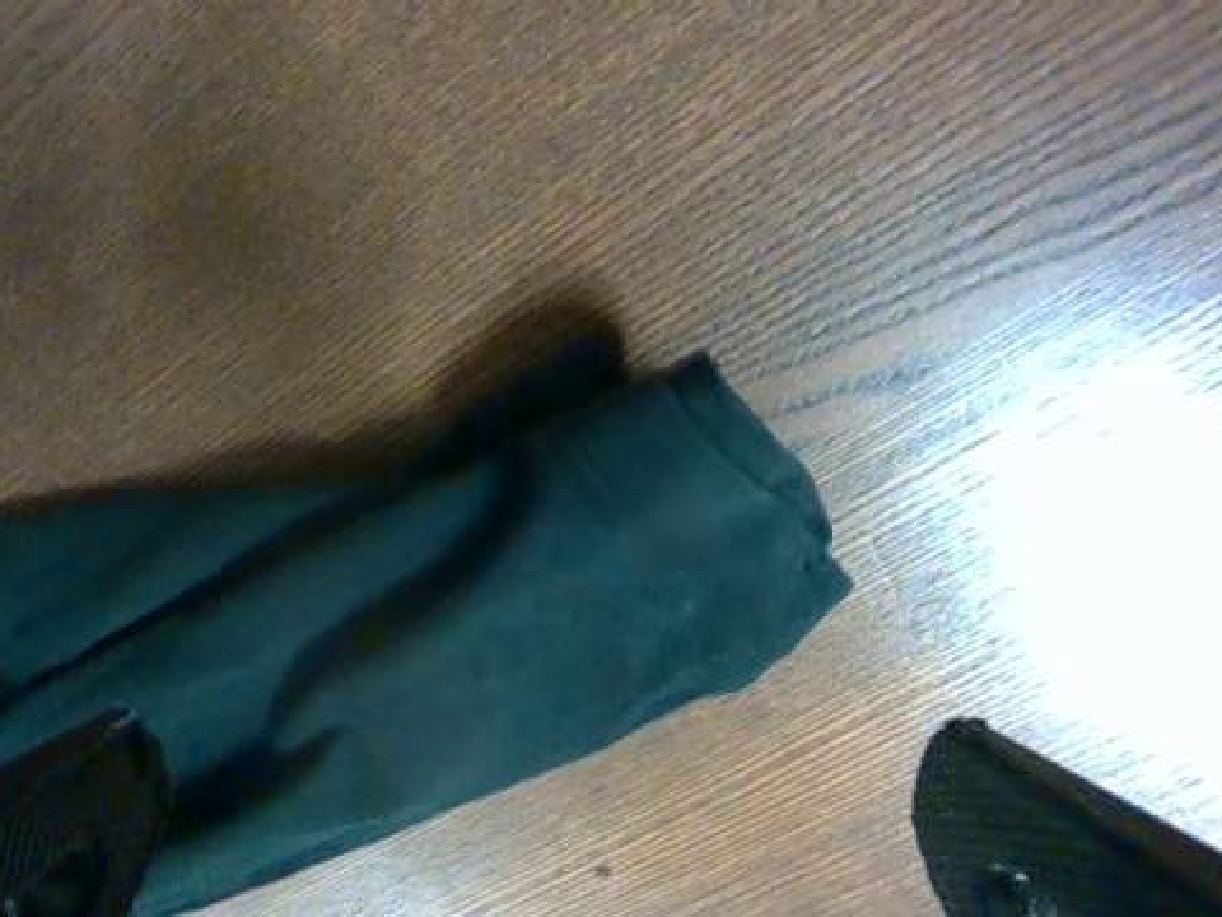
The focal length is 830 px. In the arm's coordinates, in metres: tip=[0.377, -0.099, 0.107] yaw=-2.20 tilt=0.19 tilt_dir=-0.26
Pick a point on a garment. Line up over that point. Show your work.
Garment: pixel (380, 645)
Where the gripper would land: (574, 490)
Gap right in the picture ≈ -0.051 m
Gap up in the picture ≈ -0.044 m
Picture right, in the arm's axes = (cos(yaw), sin(yaw)) = (cos(-2.20), sin(-2.20)) = (-0.589, -0.808)
Picture up, in the arm's axes = (-sin(yaw), cos(yaw)) = (0.808, -0.589)
Move = gap right * picture right + gap up * picture up = -0.051 * (-0.589, -0.808) + (-0.044) * (0.808, -0.589) = (-0.006, 0.067) m
New position = tip + move = (0.377, -0.099) + (-0.006, 0.067) = (0.371, -0.032) m
Length of the move = sqrt((-0.006)^2 + 0.067^2) = 0.067 m
Lined up before moving (within 0.02 m)? 0.067 >= 0.02, so no
